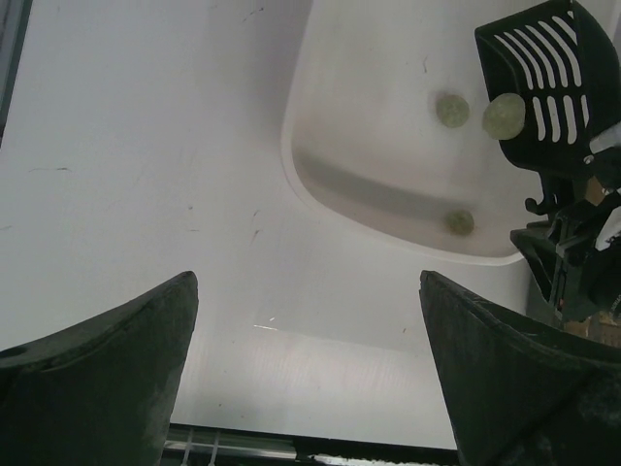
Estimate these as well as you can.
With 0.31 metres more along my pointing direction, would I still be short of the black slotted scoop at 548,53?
no
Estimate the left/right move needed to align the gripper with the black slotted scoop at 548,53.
right by 163 millimetres
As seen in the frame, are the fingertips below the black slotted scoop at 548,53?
yes
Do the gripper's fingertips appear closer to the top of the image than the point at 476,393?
yes
